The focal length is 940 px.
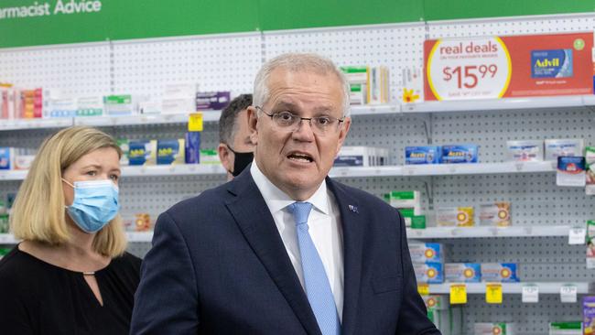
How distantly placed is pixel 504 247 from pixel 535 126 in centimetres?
87

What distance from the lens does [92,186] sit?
3691 mm

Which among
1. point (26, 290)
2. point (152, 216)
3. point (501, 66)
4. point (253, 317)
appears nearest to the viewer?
point (253, 317)

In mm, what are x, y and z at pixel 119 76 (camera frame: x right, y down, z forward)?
(-1418, -725, 7504)

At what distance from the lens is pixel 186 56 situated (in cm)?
729

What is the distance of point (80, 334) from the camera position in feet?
10.9

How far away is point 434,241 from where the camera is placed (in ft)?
21.6

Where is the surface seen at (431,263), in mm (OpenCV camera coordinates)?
(868, 619, 6102)

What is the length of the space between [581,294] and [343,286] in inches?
188

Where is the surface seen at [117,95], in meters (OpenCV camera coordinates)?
(-1.31, -0.52, 6.86)

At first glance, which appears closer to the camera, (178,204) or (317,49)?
(178,204)

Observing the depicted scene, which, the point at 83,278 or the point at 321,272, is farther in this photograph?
the point at 83,278

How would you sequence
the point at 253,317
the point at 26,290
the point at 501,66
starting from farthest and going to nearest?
the point at 501,66 > the point at 26,290 > the point at 253,317

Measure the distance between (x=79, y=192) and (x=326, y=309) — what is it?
1.82 meters

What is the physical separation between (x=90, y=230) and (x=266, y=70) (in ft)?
5.85

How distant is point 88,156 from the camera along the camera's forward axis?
12.0ft

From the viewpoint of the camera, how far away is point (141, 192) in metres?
7.45

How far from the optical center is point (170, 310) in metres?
1.93

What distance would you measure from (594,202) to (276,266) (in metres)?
4.91

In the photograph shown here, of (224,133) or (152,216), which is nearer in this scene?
(224,133)

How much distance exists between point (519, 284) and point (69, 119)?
3.38 metres

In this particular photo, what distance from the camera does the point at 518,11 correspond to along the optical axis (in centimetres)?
652

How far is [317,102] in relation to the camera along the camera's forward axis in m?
2.06
